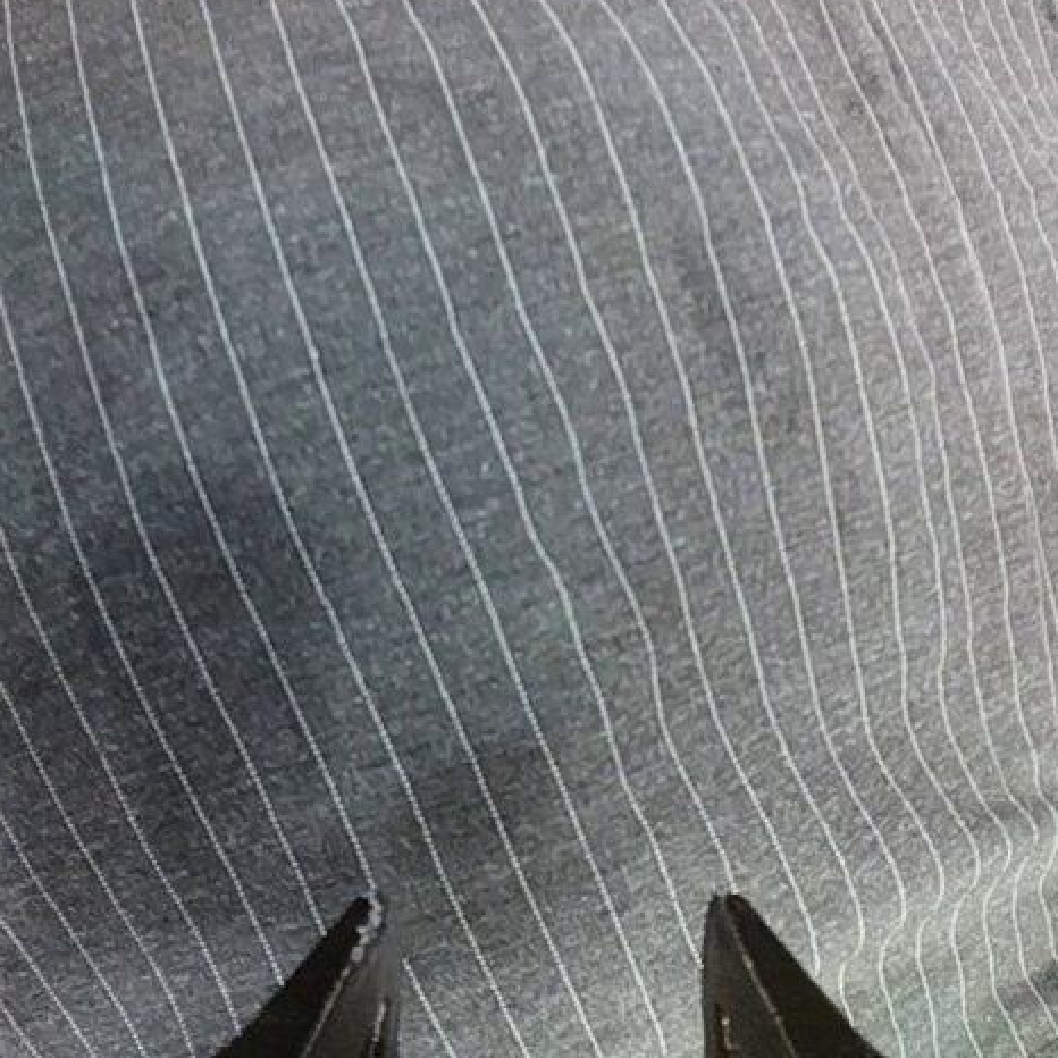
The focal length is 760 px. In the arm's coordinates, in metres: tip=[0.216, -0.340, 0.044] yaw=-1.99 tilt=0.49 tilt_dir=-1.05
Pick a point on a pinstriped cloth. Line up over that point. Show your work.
Pinstriped cloth: pixel (548, 455)
Where the gripper would land: (496, 841)
Gap right in the picture ≈ 0.009 m
Gap up in the picture ≈ 0.064 m
Picture right, in the arm's axes = (cos(yaw), sin(yaw)) = (cos(-1.99), sin(-1.99)) = (-0.407, -0.913)
Picture up, in the arm's axes = (-sin(yaw), cos(yaw)) = (0.913, -0.407)
Move = gap right × picture right + gap up × picture up = 0.009 × (-0.407, -0.913) + 0.064 × (0.913, -0.407) = (0.055, -0.034) m
Target = tip + move = (0.216, -0.340) + (0.055, -0.034) = (0.271, -0.374) m
Distance to move = √(0.055² + (-0.034)²) = 0.065 m
Lined up before the move (within 0.02 m)? 0.065 ≥ 0.02, so no
